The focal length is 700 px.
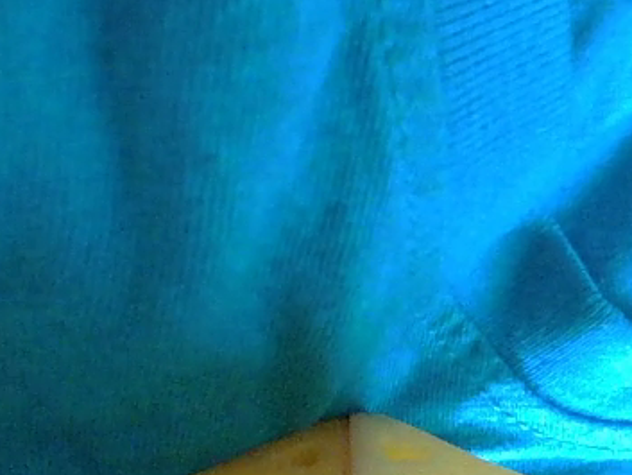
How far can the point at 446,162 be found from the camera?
0.09m

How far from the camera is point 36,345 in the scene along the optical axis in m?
0.07

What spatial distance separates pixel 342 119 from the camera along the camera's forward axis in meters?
0.08

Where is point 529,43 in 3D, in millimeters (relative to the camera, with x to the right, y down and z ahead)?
(29, -26, 92)

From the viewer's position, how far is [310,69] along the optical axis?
2.99 inches

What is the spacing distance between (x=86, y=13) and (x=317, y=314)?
1.77 inches

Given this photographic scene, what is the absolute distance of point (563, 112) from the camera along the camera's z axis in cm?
10.3

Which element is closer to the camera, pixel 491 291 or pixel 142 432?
pixel 142 432

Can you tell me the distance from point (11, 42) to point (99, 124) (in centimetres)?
1.1

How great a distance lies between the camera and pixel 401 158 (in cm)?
8.6

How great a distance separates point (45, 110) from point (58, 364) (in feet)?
0.09

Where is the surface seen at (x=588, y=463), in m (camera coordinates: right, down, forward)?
(0.054, 0.045, 0.139)

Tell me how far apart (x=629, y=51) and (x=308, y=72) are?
60mm

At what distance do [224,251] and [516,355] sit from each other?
5.9cm

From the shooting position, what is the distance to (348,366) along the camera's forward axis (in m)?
0.10

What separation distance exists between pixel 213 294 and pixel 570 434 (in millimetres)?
82

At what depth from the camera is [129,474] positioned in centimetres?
8.6

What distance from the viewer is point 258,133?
75 millimetres

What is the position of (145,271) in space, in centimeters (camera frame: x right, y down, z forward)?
(-1.8, 0.4, 7.5)

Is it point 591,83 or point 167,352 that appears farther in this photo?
point 591,83

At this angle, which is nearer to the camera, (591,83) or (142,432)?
(142,432)
